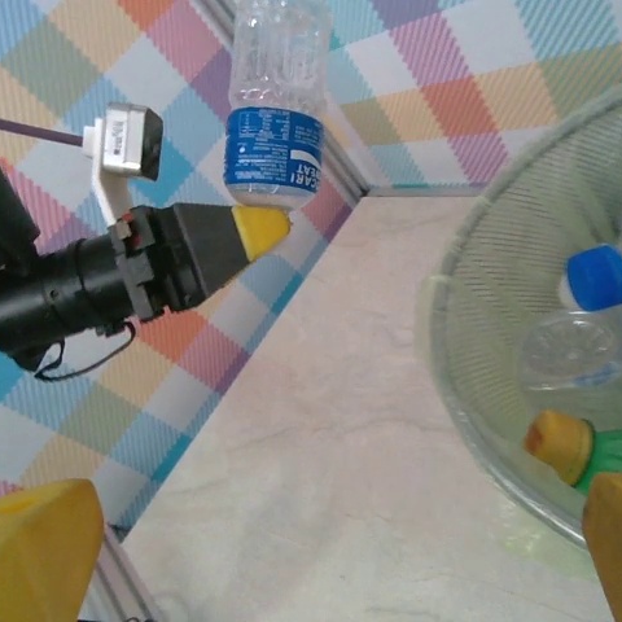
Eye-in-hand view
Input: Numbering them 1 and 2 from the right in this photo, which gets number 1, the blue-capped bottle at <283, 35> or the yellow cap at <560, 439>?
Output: The yellow cap.
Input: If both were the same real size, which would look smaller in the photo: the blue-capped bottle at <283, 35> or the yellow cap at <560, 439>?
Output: The blue-capped bottle.
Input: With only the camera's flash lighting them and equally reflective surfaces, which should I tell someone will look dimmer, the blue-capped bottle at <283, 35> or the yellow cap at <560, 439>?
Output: The blue-capped bottle.
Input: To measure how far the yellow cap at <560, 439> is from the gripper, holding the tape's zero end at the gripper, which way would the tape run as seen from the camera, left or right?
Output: Right.
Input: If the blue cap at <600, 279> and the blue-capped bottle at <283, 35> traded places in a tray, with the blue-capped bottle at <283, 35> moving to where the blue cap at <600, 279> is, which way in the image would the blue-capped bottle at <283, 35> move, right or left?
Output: Right.
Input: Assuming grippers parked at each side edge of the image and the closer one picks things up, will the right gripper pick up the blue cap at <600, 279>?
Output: Yes.
